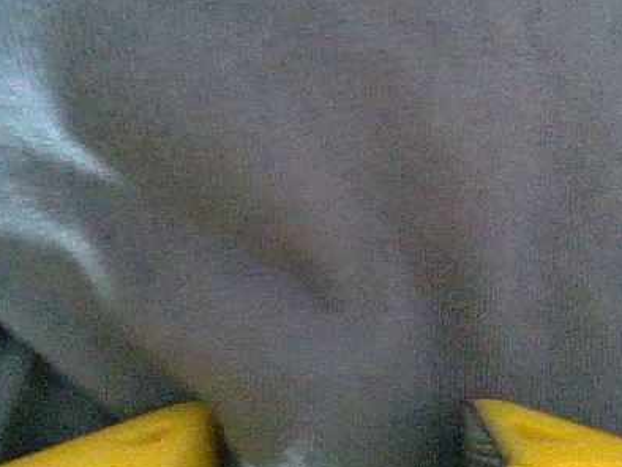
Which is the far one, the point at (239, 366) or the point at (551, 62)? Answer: The point at (551, 62).
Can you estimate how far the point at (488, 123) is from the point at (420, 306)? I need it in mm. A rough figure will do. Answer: 33 millimetres.
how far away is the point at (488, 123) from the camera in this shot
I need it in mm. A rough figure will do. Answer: 103 millimetres.
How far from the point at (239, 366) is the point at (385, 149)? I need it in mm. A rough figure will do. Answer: 42 millimetres.
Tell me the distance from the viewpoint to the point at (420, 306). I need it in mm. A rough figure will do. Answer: 96 millimetres.
